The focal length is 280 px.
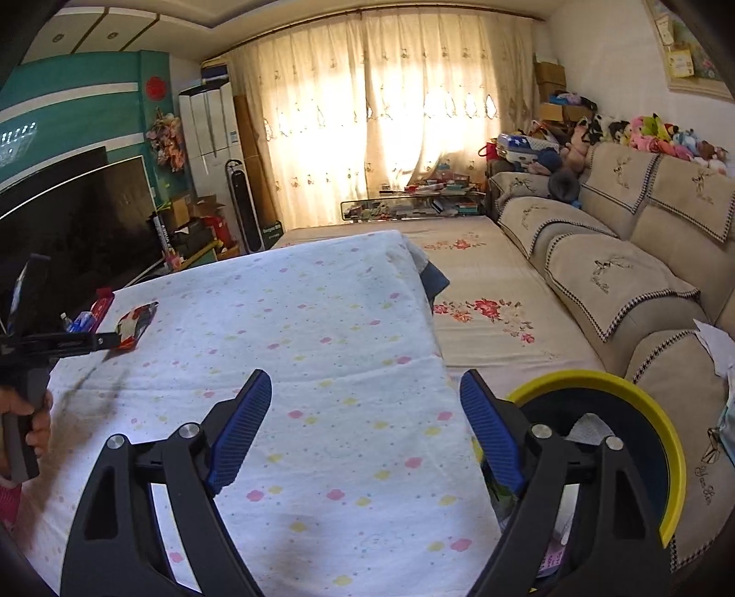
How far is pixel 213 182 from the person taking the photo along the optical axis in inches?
83.97

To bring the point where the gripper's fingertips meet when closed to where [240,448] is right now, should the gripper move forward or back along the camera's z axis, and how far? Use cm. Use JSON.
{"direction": "back", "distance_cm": 5.1}

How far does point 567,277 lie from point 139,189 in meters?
2.633

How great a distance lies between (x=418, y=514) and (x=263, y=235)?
2.705 metres

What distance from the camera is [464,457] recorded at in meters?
0.144

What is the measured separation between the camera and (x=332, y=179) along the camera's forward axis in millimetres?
2605

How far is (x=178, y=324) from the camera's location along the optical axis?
309 mm

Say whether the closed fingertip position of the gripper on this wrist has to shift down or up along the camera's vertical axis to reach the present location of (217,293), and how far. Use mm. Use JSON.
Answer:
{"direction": "up", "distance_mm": 47}

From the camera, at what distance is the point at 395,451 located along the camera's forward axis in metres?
0.156

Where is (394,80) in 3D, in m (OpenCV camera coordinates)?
(0.272, -2.032, 2.015)

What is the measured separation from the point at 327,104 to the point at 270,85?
2.132ft

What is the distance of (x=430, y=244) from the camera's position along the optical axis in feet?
5.810

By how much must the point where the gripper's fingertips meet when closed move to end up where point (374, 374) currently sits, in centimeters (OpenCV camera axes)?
(0.6, 2.1, 8.3)

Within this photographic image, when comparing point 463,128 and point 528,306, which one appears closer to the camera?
point 528,306

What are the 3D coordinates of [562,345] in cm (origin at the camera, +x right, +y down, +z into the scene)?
(73.1, 16.4, 85.0)

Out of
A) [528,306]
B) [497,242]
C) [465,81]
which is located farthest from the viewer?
[465,81]

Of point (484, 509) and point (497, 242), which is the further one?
point (497, 242)

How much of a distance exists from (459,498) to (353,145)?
2801 millimetres

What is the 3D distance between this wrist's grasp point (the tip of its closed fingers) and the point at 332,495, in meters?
0.078

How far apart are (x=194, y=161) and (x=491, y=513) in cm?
282.8

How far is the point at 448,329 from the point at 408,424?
92.4cm

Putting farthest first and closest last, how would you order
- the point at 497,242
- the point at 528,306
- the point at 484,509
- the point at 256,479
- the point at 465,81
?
1. the point at 465,81
2. the point at 497,242
3. the point at 528,306
4. the point at 256,479
5. the point at 484,509

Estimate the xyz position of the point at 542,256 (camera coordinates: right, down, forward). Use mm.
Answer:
(885, -223, 1198)

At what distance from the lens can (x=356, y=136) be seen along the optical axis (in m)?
2.368

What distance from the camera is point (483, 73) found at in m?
1.824

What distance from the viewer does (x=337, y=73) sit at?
2.013 m

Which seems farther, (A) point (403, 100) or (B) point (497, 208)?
(A) point (403, 100)
